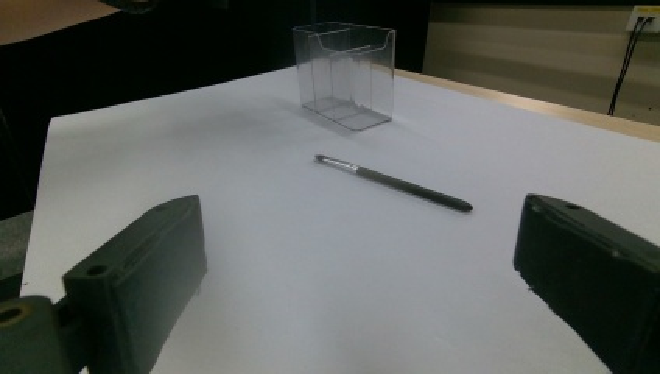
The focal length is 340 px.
### From where this photo was taken, how far away is the thin brush at (394, 184)?
28 cm

### How much farther from the viewer is the surface at (464, 164) than the surface at (240, 278)?
9 cm

### Camera-to-organizer at (346, 74) range?
35 cm

### How far does the surface at (201, 310) lie from the point of view of this shot?
19 cm

### Tell which is farther away: the surface at (480, 289) or the surface at (53, 164).
the surface at (53, 164)

### What depth would a depth sensor at the camera report for the surface at (66, 189)?
32 cm

### depth from camera for the surface at (374, 264)
21 cm

